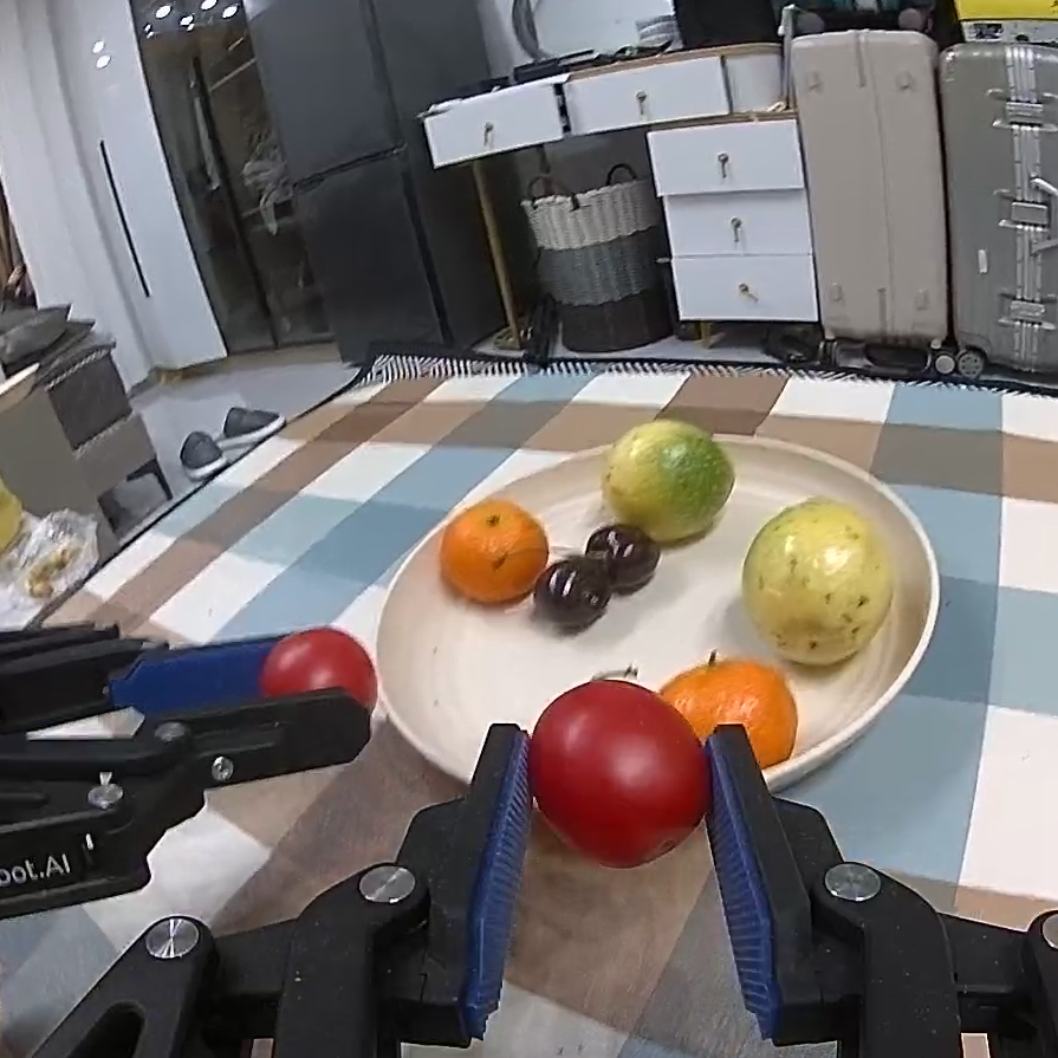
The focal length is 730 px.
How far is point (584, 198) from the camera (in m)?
1.563
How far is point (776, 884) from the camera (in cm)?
8.1
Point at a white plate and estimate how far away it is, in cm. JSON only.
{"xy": [459, 668], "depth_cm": 26.0}
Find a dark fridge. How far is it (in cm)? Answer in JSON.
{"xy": [367, 27], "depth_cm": 143.2}
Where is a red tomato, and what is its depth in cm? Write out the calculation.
Position in the image: (616, 764)
Edge pixels: (550, 704), (684, 838)
Size in the image = √((684 - 550)² + (838 - 704)²) = 190 px
True size ≈ 3.1 cm
Depth = focal length · true size / size in the image = 730 · 3.1 / 190 = 11.9 cm
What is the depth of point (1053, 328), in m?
1.225
